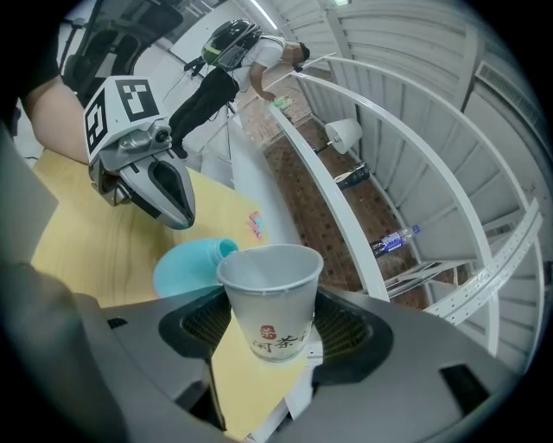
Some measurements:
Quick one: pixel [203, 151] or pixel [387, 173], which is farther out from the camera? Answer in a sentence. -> Comparing pixel [203, 151] and pixel [387, 173], the more distant object is pixel [203, 151].
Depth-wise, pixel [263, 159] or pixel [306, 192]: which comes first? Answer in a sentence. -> When pixel [263, 159] and pixel [306, 192] are compared by distance to the camera, the closer is pixel [306, 192].
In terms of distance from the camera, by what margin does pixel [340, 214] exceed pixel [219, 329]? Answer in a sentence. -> From the viewpoint, pixel [340, 214] is farther than pixel [219, 329] by approximately 0.33 meters.
